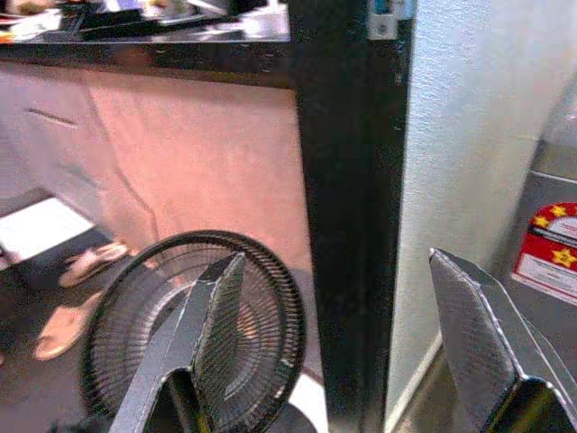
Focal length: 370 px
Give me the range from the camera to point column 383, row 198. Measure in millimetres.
About 465 millimetres.
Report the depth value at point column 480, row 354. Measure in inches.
Approximately 3.1 inches.
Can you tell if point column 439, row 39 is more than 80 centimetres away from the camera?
No.
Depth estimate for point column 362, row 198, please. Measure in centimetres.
48.1 centimetres or so.
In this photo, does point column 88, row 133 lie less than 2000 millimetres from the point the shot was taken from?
Yes.
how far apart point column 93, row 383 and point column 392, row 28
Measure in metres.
approx 0.539 metres
